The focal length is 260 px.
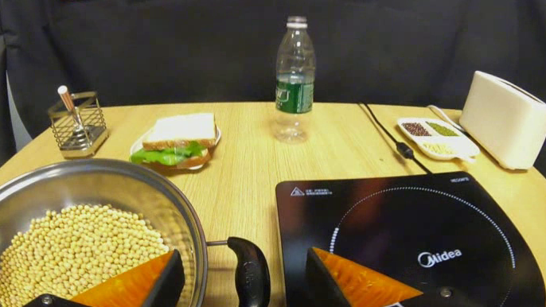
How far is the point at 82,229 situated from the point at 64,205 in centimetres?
4.6

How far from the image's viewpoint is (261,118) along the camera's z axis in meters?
0.509

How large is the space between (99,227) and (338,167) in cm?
32.5

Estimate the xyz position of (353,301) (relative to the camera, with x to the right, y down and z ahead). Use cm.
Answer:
(3.7, 7.2, 8.8)

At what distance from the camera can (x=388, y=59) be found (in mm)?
561

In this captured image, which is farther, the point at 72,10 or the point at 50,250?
the point at 72,10

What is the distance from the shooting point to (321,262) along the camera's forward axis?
13.1 centimetres

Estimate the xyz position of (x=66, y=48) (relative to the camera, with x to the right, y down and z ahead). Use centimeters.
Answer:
(-50.2, -29.8, 42.0)

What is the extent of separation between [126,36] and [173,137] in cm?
36.0

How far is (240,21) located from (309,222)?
0.485 m

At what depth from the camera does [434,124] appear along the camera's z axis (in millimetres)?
468

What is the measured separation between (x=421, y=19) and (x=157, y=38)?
0.667 meters

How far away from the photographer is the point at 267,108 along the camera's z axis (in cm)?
55.0

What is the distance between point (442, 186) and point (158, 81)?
1.988 ft

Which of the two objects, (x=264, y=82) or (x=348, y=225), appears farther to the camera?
(x=264, y=82)

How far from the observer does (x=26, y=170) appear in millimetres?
282

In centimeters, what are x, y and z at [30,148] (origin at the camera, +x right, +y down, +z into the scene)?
(-48.7, -0.7, 33.9)

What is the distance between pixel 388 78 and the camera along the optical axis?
59.4cm

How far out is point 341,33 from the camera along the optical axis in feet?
1.696

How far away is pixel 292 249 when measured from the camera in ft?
0.630

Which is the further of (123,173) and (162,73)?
(162,73)
